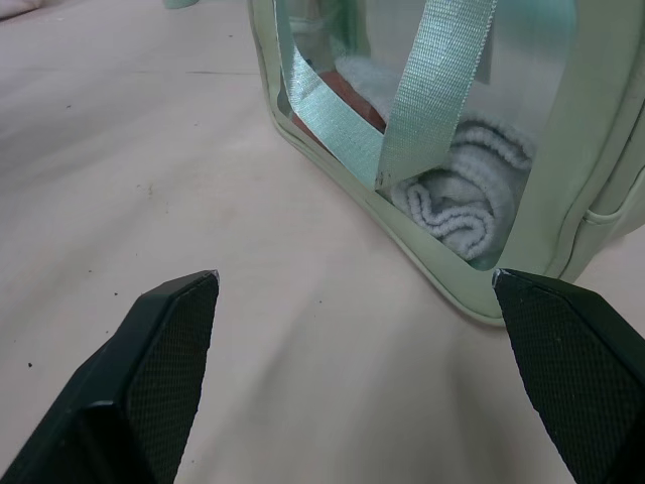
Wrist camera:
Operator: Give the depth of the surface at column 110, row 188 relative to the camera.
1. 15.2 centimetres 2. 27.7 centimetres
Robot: 2. 27.7 centimetres
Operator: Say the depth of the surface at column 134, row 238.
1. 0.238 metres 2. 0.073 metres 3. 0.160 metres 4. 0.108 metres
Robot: 1. 0.238 metres
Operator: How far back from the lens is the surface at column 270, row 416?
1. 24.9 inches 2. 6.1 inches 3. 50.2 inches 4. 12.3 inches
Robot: 2. 6.1 inches
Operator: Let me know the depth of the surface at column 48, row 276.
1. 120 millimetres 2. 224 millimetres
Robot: 2. 224 millimetres
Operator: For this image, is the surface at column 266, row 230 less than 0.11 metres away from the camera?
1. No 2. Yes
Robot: 1. No
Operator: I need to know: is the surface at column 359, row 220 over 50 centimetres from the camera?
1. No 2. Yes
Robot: 1. No
